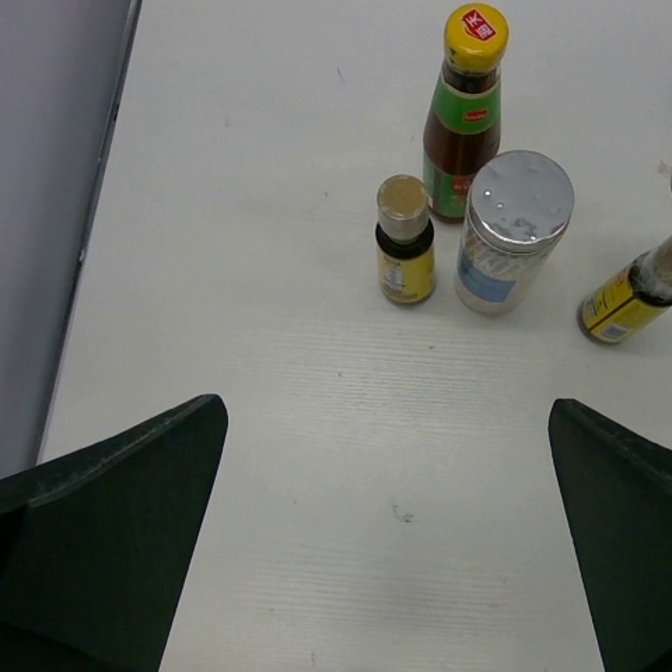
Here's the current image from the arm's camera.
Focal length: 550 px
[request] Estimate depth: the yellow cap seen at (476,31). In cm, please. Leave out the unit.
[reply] 26.9
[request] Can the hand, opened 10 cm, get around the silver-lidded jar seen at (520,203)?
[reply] Yep
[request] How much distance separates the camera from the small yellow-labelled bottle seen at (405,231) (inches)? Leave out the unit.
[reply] 12.0
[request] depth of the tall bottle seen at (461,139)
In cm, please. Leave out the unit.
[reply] 33.3
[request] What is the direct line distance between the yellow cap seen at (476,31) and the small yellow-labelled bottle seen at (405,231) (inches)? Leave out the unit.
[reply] 4.1
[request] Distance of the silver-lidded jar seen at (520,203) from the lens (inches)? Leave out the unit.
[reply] 11.5
